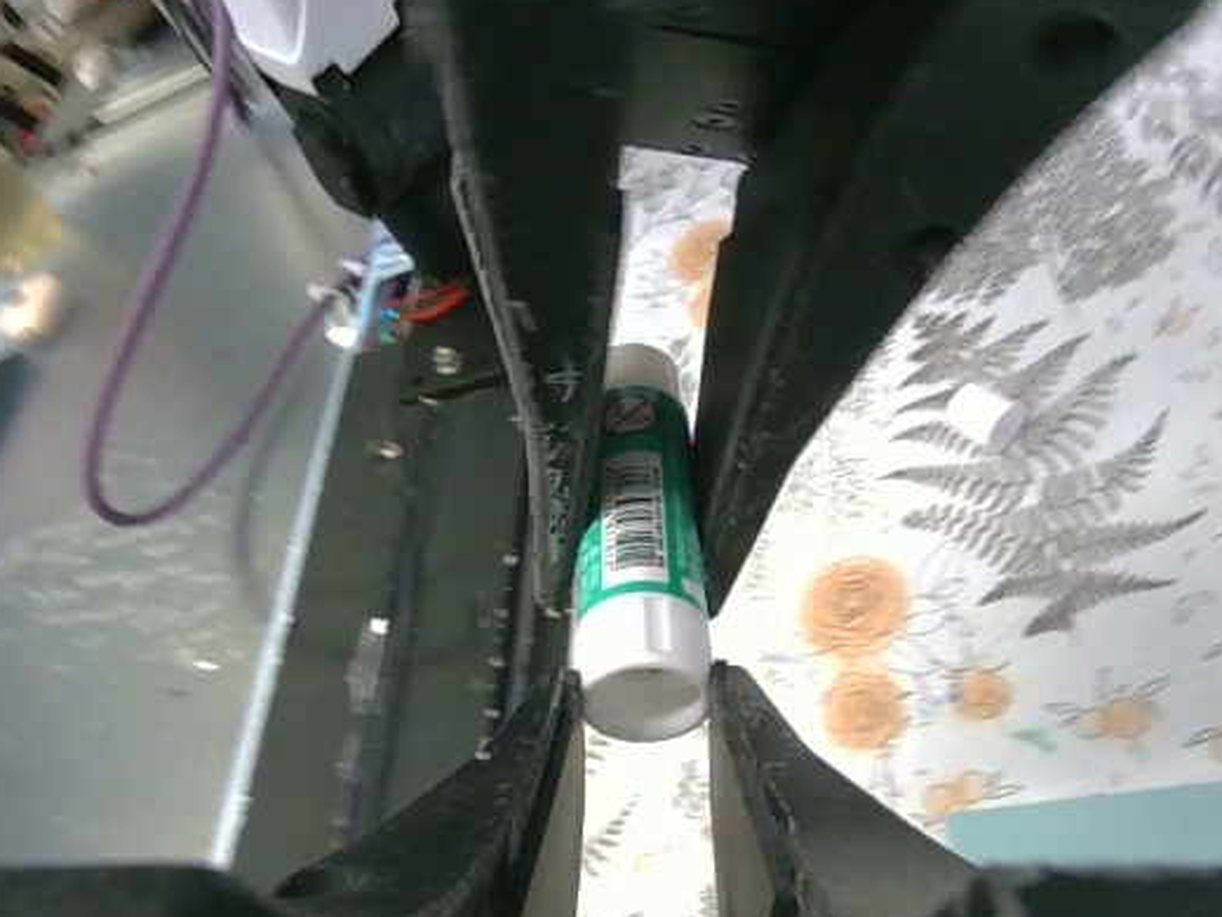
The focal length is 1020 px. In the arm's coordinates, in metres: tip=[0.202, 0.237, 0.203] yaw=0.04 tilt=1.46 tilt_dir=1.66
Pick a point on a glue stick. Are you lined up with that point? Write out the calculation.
Glue stick: at (640, 574)
Going straight down, the gripper lands at: (648, 688)
Error right in the image ≈ 0.004 m
Error up in the image ≈ 0.012 m
Image right, in the arm's axes = (cos(yaw), sin(yaw)) = (cos(0.04), sin(0.04)) = (0.999, 0.040)
Image up, in the arm's axes = (-sin(yaw), cos(yaw)) = (-0.040, 0.999)
Move = error right × image right + error up × image up = 0.004 × (0.999, 0.040) + 0.012 × (-0.040, 0.999) = (0.004, 0.012) m
Target = tip + move = (0.202, 0.237) + (0.004, 0.012) = (0.206, 0.249) m
Length of the move = √(0.004² + 0.012²) = 0.013 m
Lined up (within 0.02 m)? 0.013 < 0.02, so yes
